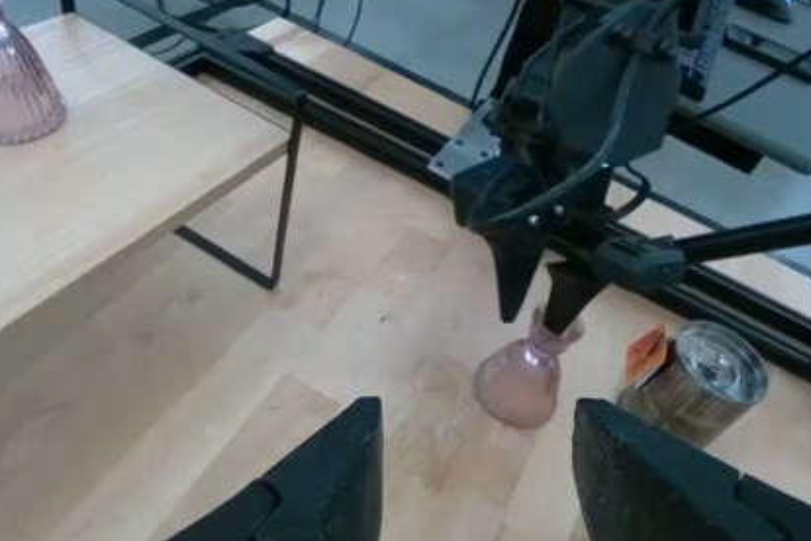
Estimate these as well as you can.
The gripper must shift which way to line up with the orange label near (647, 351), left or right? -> right
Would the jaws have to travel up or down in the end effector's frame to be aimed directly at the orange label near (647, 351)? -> down
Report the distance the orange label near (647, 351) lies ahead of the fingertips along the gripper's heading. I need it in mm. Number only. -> 357
